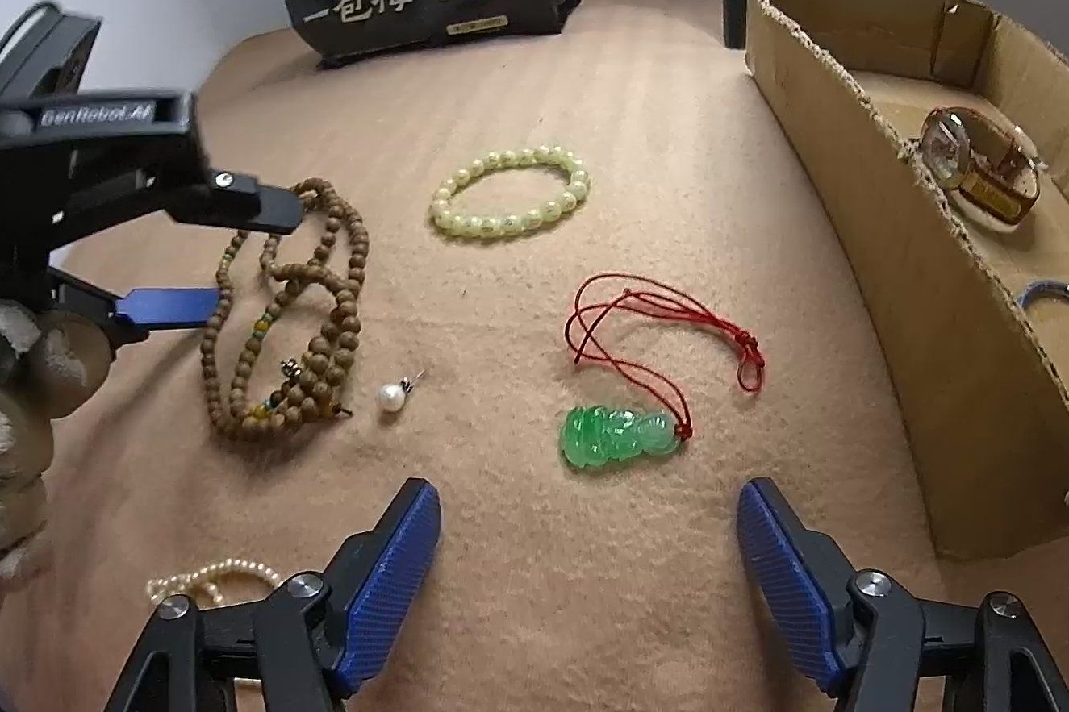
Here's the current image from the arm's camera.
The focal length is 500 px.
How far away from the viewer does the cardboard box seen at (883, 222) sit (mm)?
111 millimeters.
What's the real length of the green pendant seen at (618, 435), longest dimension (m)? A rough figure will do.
Roughly 0.03 meters at its longest.
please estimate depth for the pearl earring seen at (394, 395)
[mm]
I'd estimate 140 millimeters.
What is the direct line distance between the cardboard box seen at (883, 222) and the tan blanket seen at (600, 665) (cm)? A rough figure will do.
My estimate is 13 centimeters.
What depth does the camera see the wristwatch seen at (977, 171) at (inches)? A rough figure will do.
Its depth is about 5 inches.
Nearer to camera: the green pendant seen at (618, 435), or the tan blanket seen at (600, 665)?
The tan blanket is the nearer one.
